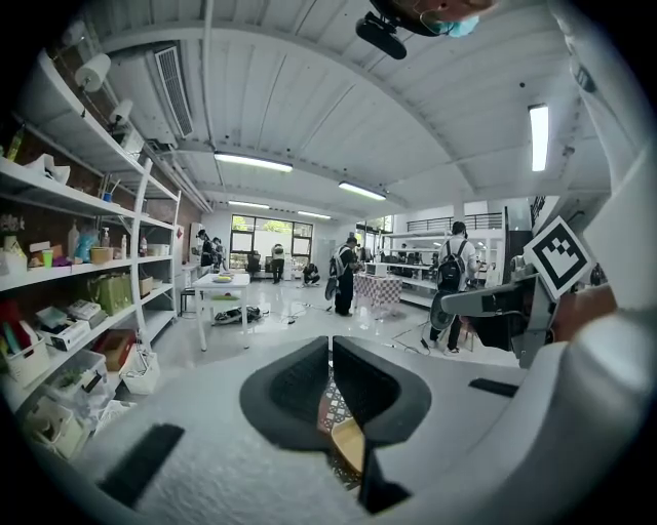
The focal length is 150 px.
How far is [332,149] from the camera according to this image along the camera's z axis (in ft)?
7.426

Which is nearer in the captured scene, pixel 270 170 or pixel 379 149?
pixel 379 149

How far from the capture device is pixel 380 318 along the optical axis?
2.792 metres

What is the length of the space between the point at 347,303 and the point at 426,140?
2.992m

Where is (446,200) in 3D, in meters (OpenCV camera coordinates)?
(3.103, -1.612, 3.345)

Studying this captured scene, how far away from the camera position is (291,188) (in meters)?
3.975

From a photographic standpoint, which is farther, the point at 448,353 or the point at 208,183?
the point at 208,183

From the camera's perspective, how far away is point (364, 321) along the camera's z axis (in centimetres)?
264.3

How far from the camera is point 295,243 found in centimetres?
573.1

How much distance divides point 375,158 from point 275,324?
330.2 cm

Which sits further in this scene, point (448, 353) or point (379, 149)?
point (379, 149)

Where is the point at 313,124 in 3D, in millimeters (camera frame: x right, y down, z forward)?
(-197, -1888, 1714)

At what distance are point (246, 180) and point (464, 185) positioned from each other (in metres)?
5.145

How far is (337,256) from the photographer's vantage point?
280.7cm

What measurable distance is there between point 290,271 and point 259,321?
3.614 meters

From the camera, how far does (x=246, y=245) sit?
520.6 cm

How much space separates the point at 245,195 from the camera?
3.928m
